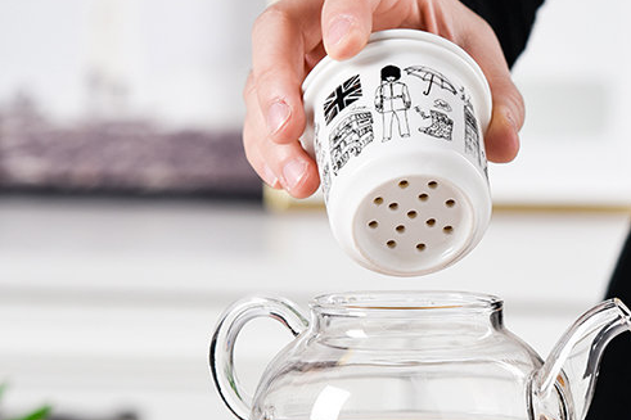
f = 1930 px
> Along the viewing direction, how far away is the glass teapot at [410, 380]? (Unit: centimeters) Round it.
72 cm
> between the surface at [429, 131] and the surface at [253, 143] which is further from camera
the surface at [253, 143]
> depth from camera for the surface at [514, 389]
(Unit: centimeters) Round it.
73 cm
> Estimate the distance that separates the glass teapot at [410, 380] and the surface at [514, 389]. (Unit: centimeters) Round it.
4 cm
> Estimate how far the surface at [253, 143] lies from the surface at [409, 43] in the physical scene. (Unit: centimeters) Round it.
13 cm
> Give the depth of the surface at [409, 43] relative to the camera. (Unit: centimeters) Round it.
76 cm
